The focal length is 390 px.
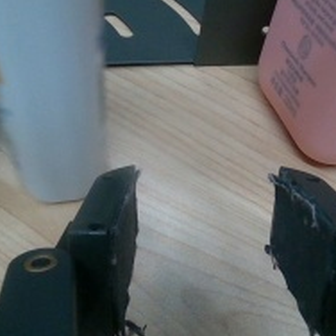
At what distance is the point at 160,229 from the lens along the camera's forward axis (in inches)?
5.51

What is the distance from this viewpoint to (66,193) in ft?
0.45

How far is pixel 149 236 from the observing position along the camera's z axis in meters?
0.14

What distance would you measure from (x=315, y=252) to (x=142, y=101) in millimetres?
122

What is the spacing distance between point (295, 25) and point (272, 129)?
0.05 m

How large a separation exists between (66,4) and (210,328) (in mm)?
99

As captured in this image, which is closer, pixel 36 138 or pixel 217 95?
pixel 36 138

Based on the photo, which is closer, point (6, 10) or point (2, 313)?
point (2, 313)

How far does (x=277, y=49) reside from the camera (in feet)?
0.54

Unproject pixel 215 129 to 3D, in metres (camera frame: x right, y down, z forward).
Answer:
(0.021, -0.017, 0.174)

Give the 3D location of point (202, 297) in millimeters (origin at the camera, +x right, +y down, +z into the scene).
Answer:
(11, 42, 126)

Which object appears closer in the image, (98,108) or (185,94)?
(98,108)

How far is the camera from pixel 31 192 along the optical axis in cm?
13.9

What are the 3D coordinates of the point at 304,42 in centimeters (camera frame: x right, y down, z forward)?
(5.1, -4.7, 14.6)

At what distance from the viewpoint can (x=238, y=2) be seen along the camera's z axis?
17.5cm

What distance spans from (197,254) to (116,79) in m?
0.10

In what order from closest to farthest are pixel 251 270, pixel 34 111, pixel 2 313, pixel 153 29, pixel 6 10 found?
pixel 2 313 < pixel 6 10 < pixel 34 111 < pixel 251 270 < pixel 153 29

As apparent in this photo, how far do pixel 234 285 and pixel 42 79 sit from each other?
0.288 feet

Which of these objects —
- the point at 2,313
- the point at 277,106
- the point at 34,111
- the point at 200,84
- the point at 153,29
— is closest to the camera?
the point at 2,313

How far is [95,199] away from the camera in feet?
0.27

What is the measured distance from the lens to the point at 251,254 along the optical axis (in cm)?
13.7

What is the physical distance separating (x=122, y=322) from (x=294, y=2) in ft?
0.43

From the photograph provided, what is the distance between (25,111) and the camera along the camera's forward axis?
0.11m
